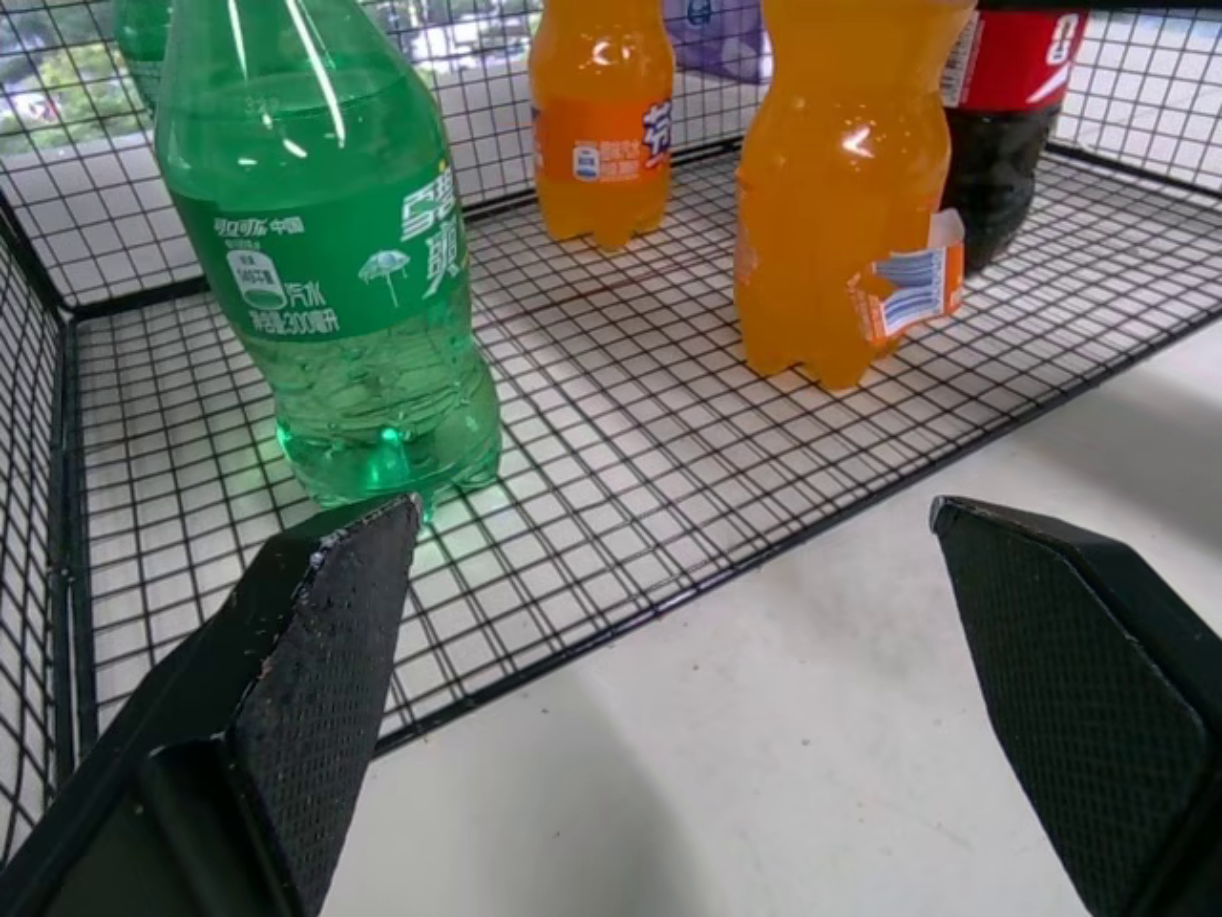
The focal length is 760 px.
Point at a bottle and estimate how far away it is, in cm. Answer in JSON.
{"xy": [302, 151], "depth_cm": 15.5}
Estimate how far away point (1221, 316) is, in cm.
28.4
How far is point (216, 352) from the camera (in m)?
0.306
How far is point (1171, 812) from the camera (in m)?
0.061
